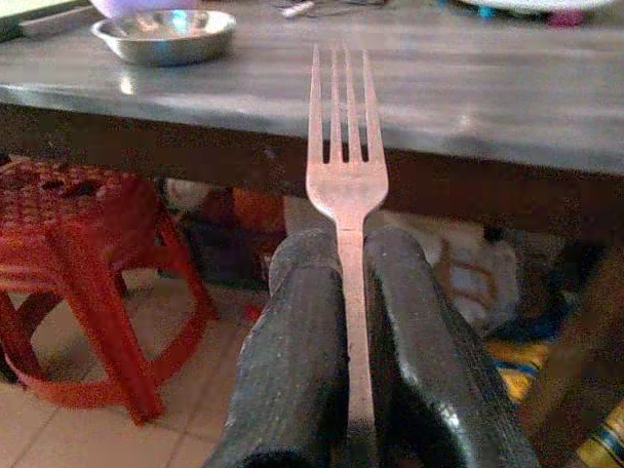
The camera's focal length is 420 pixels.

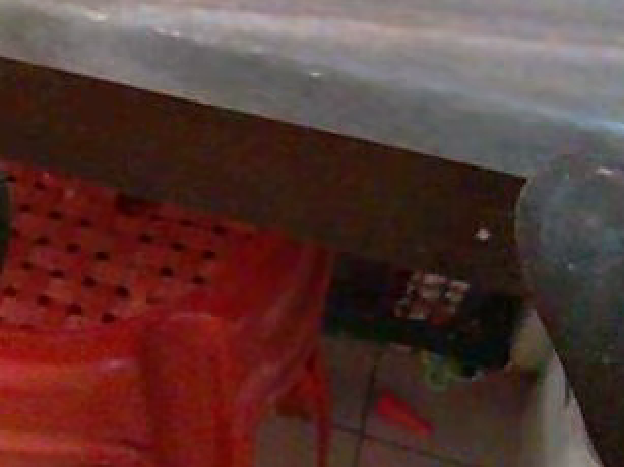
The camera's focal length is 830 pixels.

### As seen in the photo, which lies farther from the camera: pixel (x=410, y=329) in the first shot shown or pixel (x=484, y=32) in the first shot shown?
Of pixel (x=410, y=329) in the first shot shown and pixel (x=484, y=32) in the first shot shown, the more remote from the camera is pixel (x=484, y=32) in the first shot shown.

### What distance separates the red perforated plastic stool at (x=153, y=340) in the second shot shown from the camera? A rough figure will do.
The distance from the camera to the red perforated plastic stool at (x=153, y=340) in the second shot shown comes out to 39 cm.

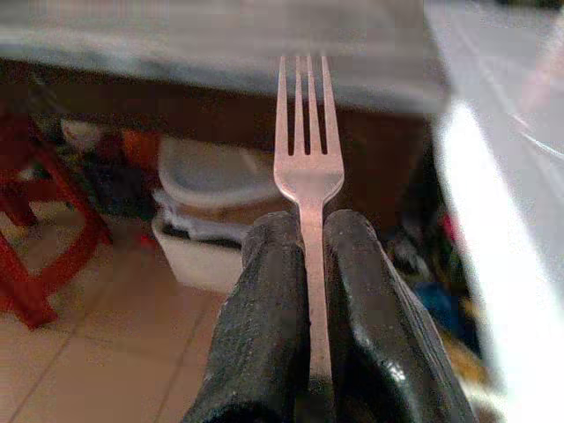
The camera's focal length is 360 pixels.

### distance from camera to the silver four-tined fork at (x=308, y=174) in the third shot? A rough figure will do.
The photo places the silver four-tined fork at (x=308, y=174) in the third shot at a depth of 12 cm.

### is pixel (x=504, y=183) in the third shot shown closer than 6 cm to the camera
No

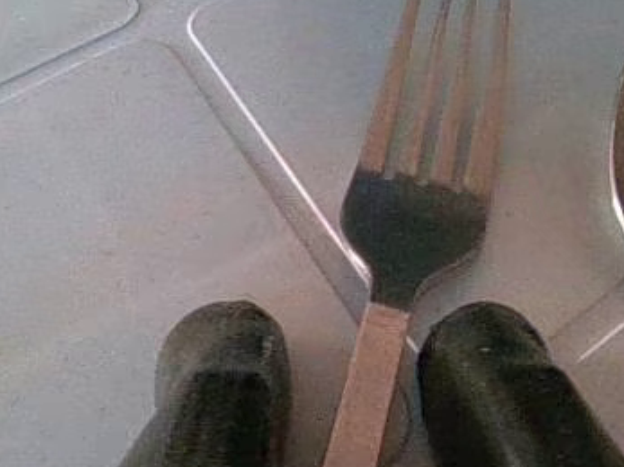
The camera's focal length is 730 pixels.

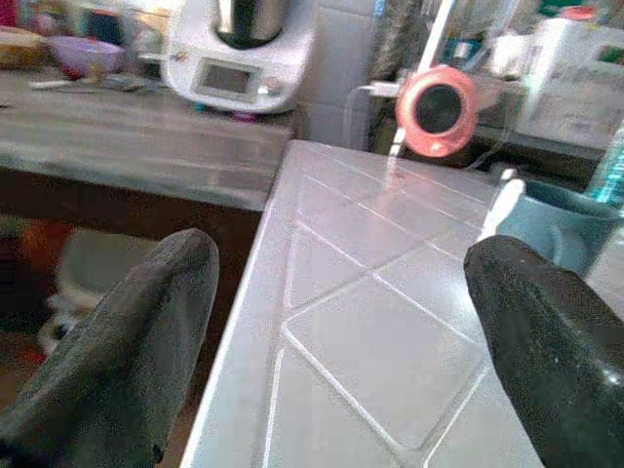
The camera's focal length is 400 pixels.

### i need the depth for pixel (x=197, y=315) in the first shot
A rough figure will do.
Pixel (x=197, y=315) in the first shot appears at a camera distance of 89 cm.

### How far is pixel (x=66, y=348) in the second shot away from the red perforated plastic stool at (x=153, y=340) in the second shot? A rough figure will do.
The straight-line distance between pixel (x=66, y=348) in the second shot and the red perforated plastic stool at (x=153, y=340) in the second shot is 4 cm.

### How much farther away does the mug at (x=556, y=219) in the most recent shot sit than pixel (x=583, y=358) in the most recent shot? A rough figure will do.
Depth-wise, the mug at (x=556, y=219) in the most recent shot exceeds pixel (x=583, y=358) in the most recent shot by 17 cm.

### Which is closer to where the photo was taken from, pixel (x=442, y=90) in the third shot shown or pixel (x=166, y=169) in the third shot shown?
From the camera's viewpoint, the closer of pixel (x=442, y=90) in the third shot shown and pixel (x=166, y=169) in the third shot shown is pixel (x=442, y=90) in the third shot shown.

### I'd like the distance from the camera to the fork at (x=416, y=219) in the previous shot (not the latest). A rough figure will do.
From where the picture was taken, the fork at (x=416, y=219) in the previous shot (not the latest) is about 12 cm away.

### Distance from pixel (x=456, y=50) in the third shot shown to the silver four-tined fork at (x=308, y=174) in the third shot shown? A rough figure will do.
Straight-line distance, the silver four-tined fork at (x=308, y=174) in the third shot shown to pixel (x=456, y=50) in the third shot shown: 22 cm.

